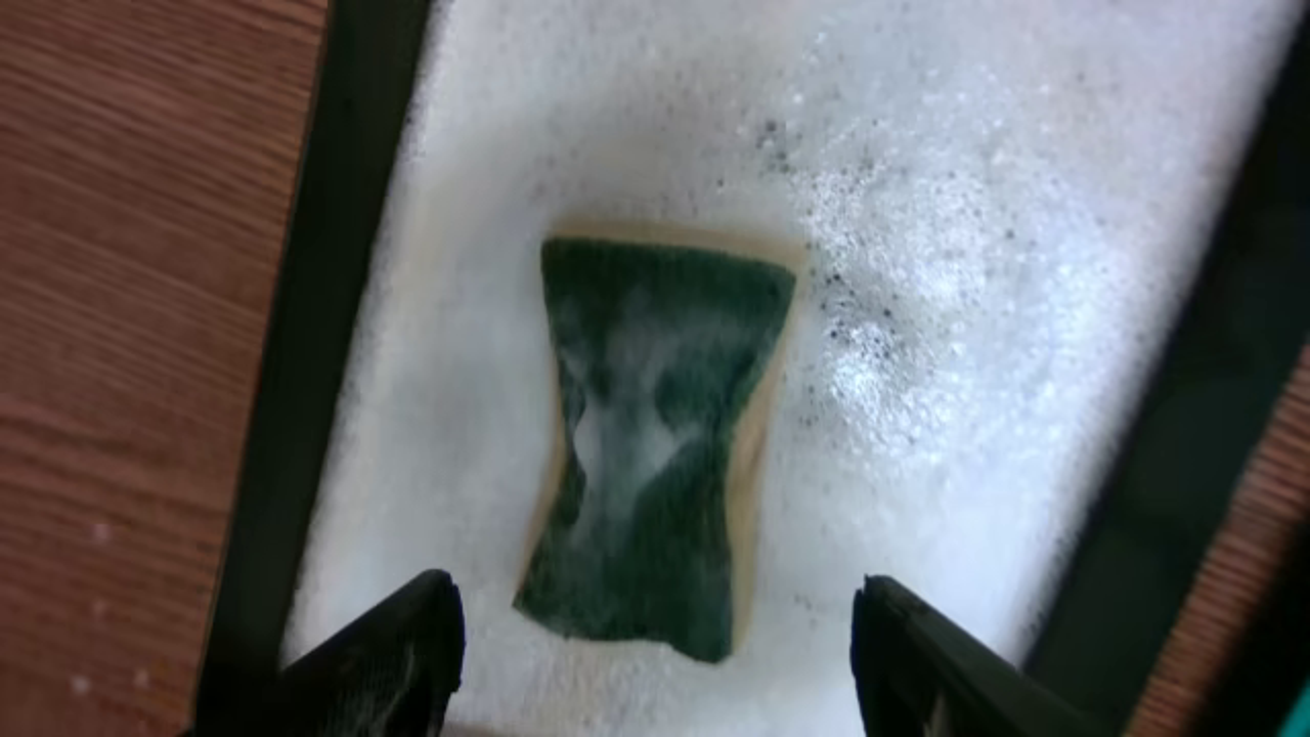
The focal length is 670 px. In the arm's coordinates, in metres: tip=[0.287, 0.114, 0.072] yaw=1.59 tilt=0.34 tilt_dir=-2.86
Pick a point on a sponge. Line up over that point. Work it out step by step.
Sponge: at (656, 443)
Going straight down, the gripper lands at: (672, 506)
Gap right in the image ≈ -0.004 m
Gap up in the image ≈ 0.014 m
Image right, in the arm's axes = (cos(yaw), sin(yaw)) = (cos(1.59), sin(1.59)) = (-0.019, 1.000)
Image up, in the arm's axes = (-sin(yaw), cos(yaw)) = (-1.000, -0.019)
Move = gap right × image right + gap up × image up = -0.004 × (-0.019, 1.000) + 0.014 × (-1.000, -0.019) = (-0.014, -0.004) m
New position = tip + move = (0.287, 0.114) + (-0.014, -0.004) = (0.273, 0.110) m
Distance to move = √((-0.014)² + (-0.004)²) = 0.015 m
Already lined up (within 0.02 m)? 0.015 < 0.02, so yes
